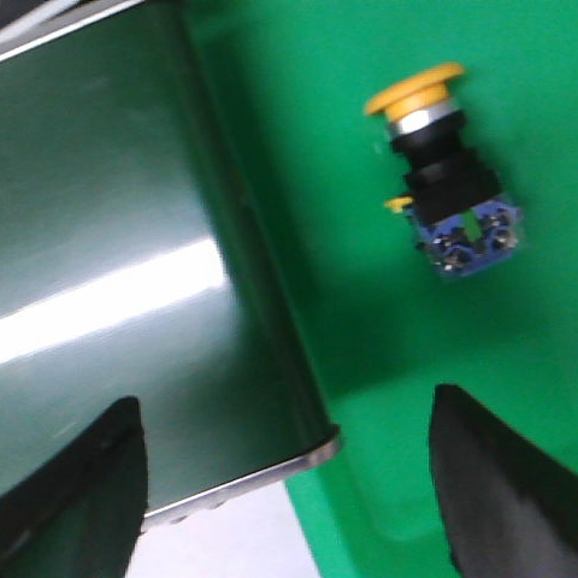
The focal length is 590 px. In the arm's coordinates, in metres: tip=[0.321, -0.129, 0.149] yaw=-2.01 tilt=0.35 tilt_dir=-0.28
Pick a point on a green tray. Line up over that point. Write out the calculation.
Green tray: pixel (554, 336)
Spot straight below the gripper: (308, 366)
Offset right in the picture: about 0.102 m
Offset up in the picture: about 0.002 m
Picture right, in the arm's axes = (cos(yaw), sin(yaw)) = (cos(-2.01), sin(-2.01)) = (-0.425, -0.905)
Picture up, in the arm's axes = (-sin(yaw), cos(yaw)) = (0.905, -0.425)
Move = offset right * picture right + offset up * picture up = 0.102 * (-0.425, -0.905) + 0.002 * (0.905, -0.425) = (-0.042, -0.093) m
New position = tip + move = (0.321, -0.129) + (-0.042, -0.093) = (0.279, -0.222) m
Length of the move = sqrt((-0.042)^2 + (-0.093)^2) = 0.102 m
Lined up to begin with (within 0.02 m)? 0.102 >= 0.02, so no
